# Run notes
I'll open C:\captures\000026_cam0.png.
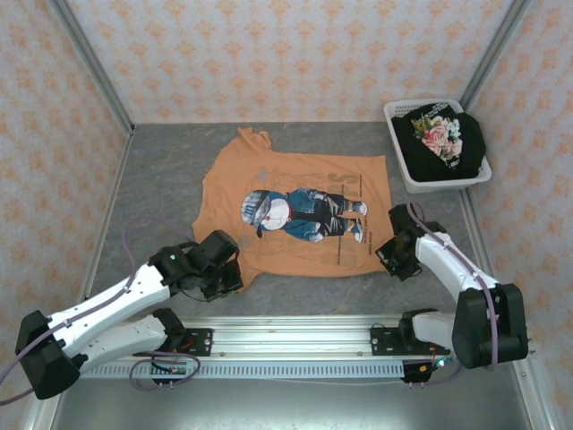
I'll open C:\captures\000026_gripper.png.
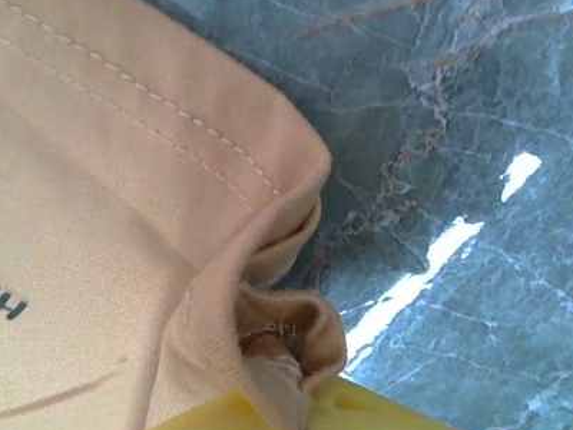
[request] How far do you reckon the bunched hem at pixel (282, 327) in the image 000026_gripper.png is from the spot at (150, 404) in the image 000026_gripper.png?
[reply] Straight line: 46 mm.
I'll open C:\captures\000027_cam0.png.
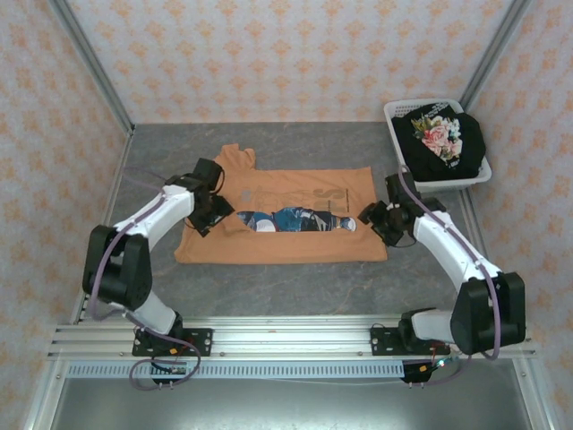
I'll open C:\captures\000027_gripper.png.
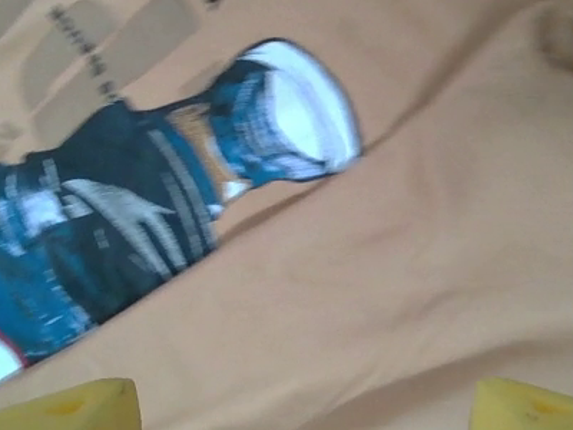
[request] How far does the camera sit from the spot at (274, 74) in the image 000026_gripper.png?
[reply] Close to 92 mm.
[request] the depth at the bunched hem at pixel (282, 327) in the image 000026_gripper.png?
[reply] Looks like 99 mm.
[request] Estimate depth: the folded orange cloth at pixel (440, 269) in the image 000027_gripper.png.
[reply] Maybe 177 mm.
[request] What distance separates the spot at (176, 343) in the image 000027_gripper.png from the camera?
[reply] The camera is 248 mm from the spot at (176, 343) in the image 000027_gripper.png.
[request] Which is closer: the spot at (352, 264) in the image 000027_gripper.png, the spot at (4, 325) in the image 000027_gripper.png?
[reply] The spot at (352, 264) in the image 000027_gripper.png is closer to the camera.
